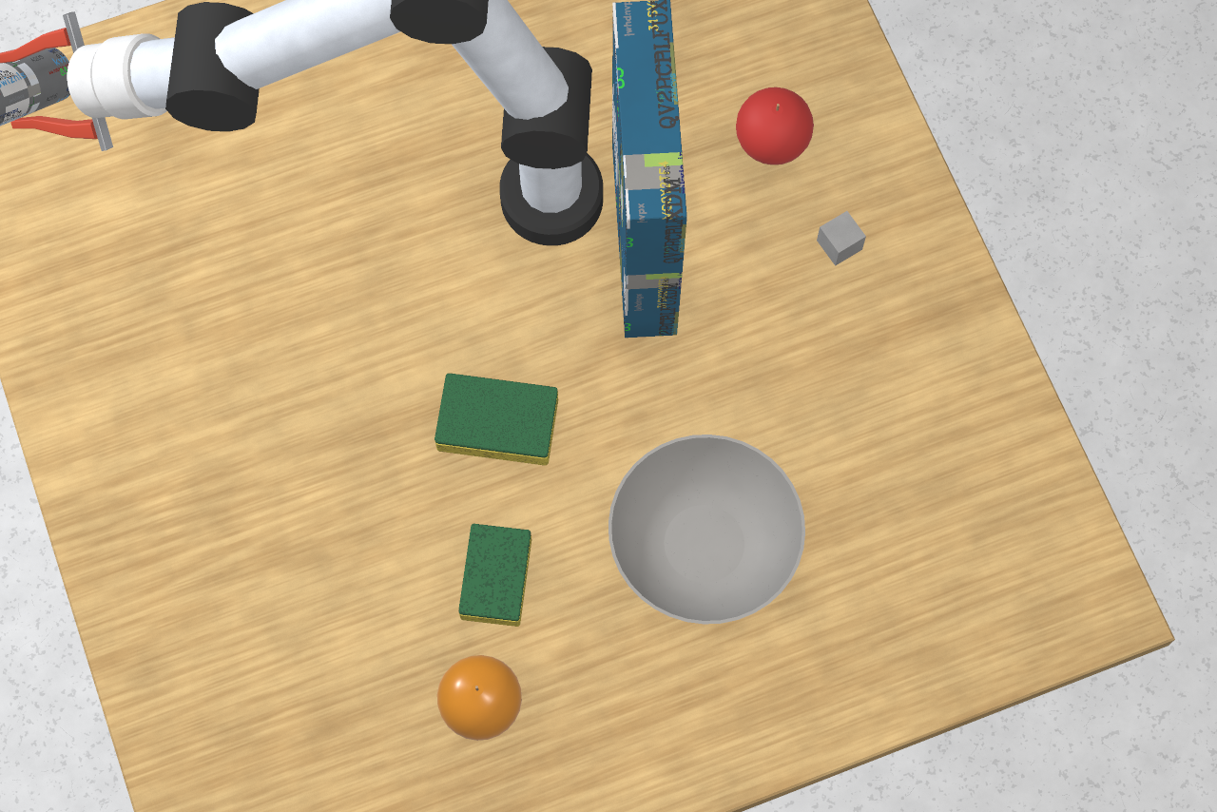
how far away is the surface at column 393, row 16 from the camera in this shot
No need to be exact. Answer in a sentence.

From the viewpoint of this photo, the surface at column 393, row 16 is 1.7 m away.

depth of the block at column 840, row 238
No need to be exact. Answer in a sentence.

The block at column 840, row 238 lies at roughly 2.1 m from the camera.

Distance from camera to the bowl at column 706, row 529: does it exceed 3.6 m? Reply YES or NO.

NO

